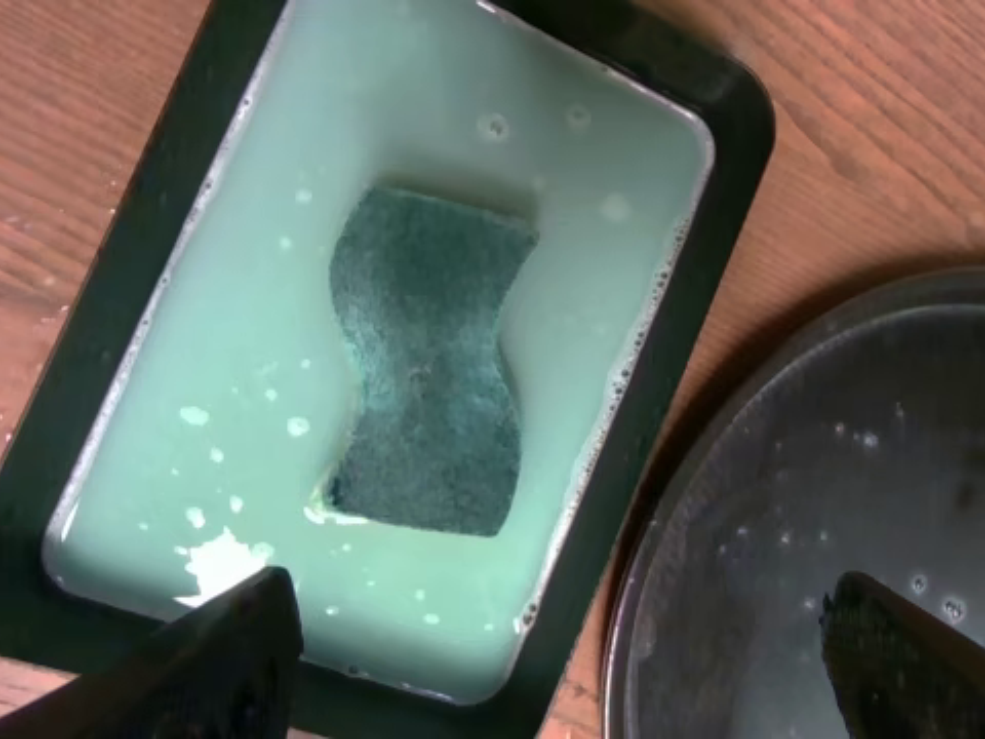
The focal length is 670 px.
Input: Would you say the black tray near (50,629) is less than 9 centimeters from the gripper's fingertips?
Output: No
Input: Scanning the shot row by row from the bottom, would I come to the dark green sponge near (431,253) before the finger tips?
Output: No
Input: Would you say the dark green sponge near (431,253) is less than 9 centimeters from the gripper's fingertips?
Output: No
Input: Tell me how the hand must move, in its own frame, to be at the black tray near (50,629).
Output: 16.4 centimeters to the left, 9.5 centimeters down, 8.2 centimeters forward
